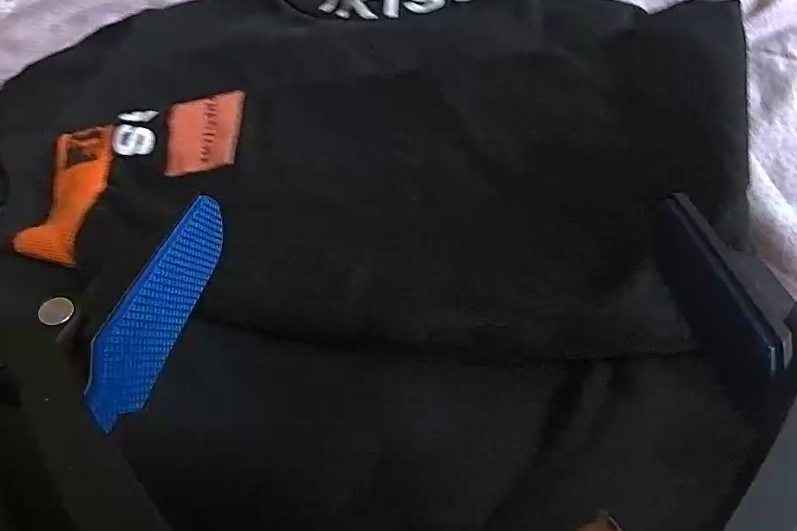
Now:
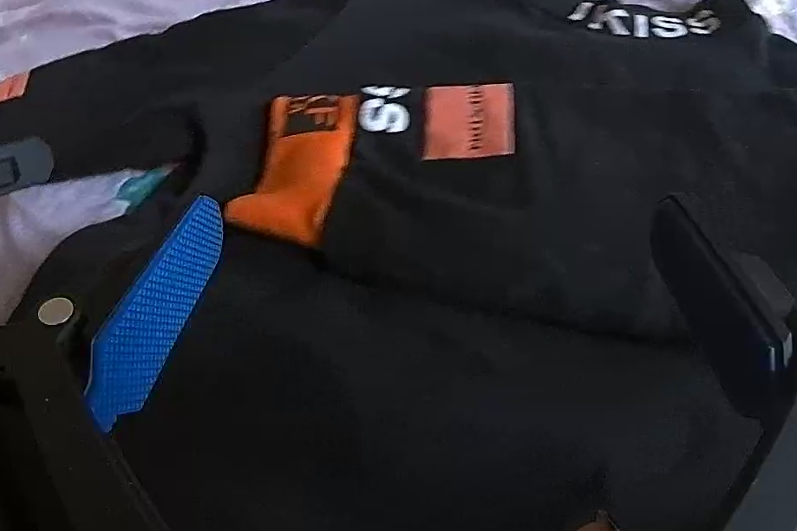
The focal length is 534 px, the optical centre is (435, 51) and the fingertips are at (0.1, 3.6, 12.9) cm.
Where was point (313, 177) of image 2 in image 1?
[76, 206]
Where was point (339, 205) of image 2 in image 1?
[88, 229]
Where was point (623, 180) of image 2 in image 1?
[347, 174]
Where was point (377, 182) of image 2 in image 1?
[121, 204]
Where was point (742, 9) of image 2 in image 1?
out of view
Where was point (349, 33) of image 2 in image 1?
[125, 63]
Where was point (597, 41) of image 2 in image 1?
[342, 29]
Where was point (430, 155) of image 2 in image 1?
[171, 172]
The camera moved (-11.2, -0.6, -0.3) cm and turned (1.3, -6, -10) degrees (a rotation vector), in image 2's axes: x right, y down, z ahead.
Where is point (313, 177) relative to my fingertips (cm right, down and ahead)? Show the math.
In image 1: (76, 206)
Lens distortion: too large to triangulate
Depth: about 23.5 cm
Right of the camera: about -5.6 cm
Down from the camera: about 5.7 cm
Offset = (right, down, depth) - fingertips = (-5.6, 5.7, 23.5) - (0.1, 3.6, 12.9) = (-5.7, 2.1, 10.6) cm
Would the fingertips close on that exact spot? no
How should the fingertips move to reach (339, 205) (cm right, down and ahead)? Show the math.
In image 1: (88, 229)
Lens distortion: too large to triangulate
Depth: about 21.7 cm
Right of the camera: about -4.1 cm
Down from the camera: about 6.5 cm
Offset = (right, down, depth) - fingertips = (-4.1, 6.5, 21.7) - (0.1, 3.6, 12.9) = (-4.2, 2.9, 8.8) cm
Would the fingertips close on that exact spot? no
